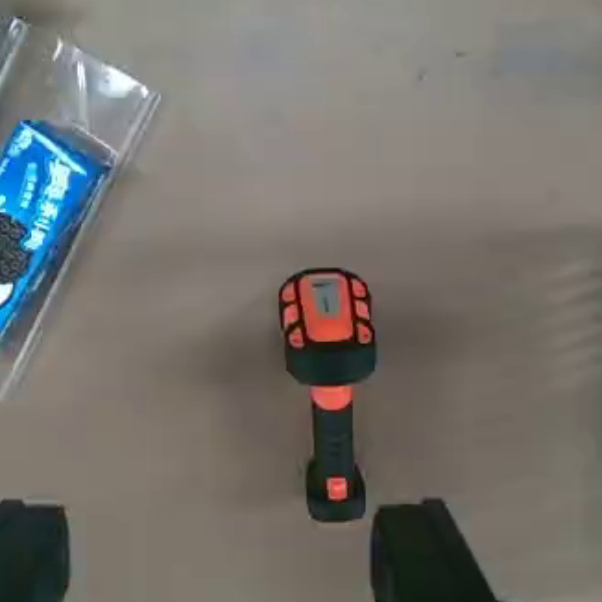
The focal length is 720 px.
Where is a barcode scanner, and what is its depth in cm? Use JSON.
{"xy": [322, 375], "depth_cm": 52.2}
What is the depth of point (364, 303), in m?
0.563
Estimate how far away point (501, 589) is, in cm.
67.1
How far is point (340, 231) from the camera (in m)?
0.588
